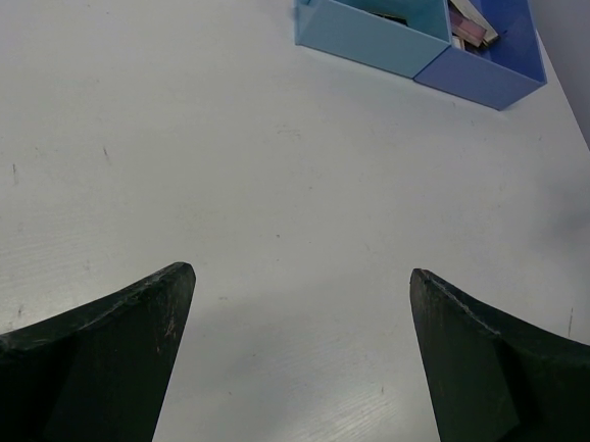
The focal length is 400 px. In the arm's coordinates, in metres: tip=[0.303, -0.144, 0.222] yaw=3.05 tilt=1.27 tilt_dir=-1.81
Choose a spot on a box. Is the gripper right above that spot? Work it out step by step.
Box: pixel (348, 19)
Going straight down, the gripper lands at: (194, 329)
Error right in the picture ~ 0.108 m
Error up in the picture ~ 0.317 m
Picture right, in the arm's axes = (cos(yaw), sin(yaw)) = (cos(3.05), sin(3.05)) = (-0.996, 0.091)
Picture up, in the arm's axes = (-sin(yaw), cos(yaw)) = (-0.091, -0.996)
Move = error right * picture right + error up * picture up = 0.108 * (-0.996, 0.091) + 0.317 * (-0.091, -0.996) = (-0.136, -0.306) m
Goal = tip + move = (0.303, -0.144) + (-0.136, -0.306) = (0.167, -0.450) m
Distance to move = sqrt((-0.136)**2 + (-0.306)**2) = 0.335 m
Lined up (within 0.02 m)? 0.335 >= 0.02, so no
